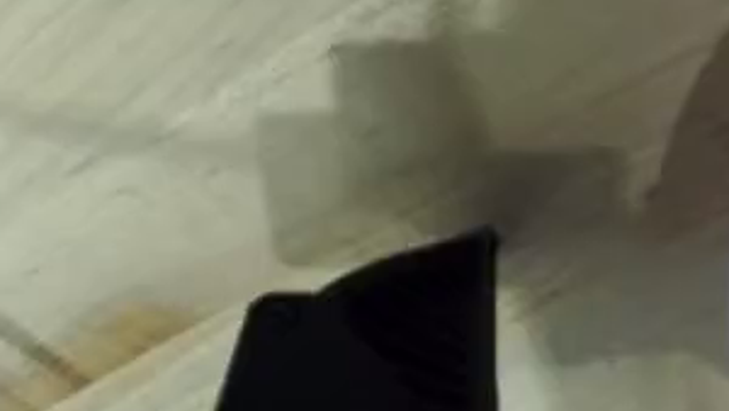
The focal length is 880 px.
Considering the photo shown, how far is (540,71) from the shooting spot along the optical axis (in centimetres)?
17.8

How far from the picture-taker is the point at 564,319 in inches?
8.61

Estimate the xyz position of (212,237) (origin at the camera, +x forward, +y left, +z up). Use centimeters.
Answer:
(20.5, 3.3, -0.7)

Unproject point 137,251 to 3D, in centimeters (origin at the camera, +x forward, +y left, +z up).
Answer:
(20.8, 5.0, -1.0)

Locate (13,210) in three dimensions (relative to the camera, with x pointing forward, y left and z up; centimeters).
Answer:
(20.1, 7.3, -0.1)

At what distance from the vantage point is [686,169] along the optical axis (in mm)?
191

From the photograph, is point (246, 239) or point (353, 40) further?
point (246, 239)

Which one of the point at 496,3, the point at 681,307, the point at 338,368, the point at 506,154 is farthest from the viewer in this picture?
the point at 681,307

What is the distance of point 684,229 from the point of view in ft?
0.66

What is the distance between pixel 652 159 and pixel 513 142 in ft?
0.10

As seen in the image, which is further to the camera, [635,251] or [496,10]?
[635,251]

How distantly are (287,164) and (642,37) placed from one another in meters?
0.08

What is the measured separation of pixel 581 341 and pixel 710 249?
0.136 feet

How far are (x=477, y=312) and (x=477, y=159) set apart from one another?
0.04m

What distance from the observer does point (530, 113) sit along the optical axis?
183mm

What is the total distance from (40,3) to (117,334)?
84mm

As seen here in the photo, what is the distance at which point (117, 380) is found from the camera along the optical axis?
0.23m

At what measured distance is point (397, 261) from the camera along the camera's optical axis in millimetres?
170

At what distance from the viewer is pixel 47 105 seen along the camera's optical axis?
7.31 inches

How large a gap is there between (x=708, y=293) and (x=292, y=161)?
10.8 cm

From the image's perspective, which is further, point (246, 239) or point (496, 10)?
point (246, 239)

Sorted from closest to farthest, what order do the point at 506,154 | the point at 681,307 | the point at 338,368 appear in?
the point at 338,368 → the point at 506,154 → the point at 681,307

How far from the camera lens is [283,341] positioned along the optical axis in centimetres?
15.2
